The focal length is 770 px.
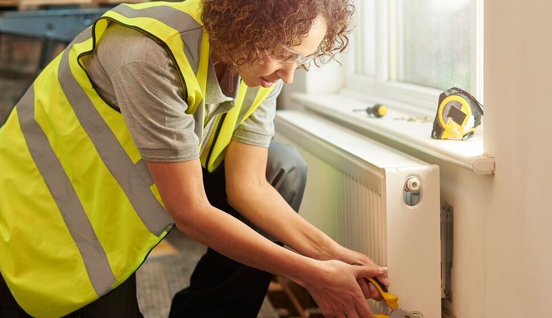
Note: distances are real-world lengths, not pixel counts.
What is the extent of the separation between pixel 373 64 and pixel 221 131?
3.64 ft

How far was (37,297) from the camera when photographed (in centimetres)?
162

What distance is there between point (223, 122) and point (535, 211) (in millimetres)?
691

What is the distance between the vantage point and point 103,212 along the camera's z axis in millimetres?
1592

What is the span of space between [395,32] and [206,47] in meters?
1.10

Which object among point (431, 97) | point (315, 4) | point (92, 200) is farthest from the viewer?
point (431, 97)

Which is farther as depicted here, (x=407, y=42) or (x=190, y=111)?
(x=407, y=42)

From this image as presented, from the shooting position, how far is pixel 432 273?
1.59m

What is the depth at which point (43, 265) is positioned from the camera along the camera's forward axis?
1.63 meters

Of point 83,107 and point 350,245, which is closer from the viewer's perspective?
point 83,107

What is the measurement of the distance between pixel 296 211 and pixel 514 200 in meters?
0.63

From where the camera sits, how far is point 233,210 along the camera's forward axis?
5.93ft

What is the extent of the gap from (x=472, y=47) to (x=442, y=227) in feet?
1.42

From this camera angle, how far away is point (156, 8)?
153 cm

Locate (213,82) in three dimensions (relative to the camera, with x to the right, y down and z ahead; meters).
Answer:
(-0.12, -0.15, 1.53)

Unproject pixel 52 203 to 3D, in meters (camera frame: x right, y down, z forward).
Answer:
(-0.46, 0.09, 1.62)

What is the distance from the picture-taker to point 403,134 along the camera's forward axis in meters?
1.80

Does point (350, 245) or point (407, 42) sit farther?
point (407, 42)

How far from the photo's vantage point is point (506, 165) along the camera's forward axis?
1.39 m

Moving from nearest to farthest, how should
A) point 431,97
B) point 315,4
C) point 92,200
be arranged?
point 315,4 < point 92,200 < point 431,97

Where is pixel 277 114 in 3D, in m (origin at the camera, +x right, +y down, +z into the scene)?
(0.00, -0.16, 2.72)

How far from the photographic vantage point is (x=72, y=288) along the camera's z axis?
1.61m

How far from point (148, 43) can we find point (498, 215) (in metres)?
0.72
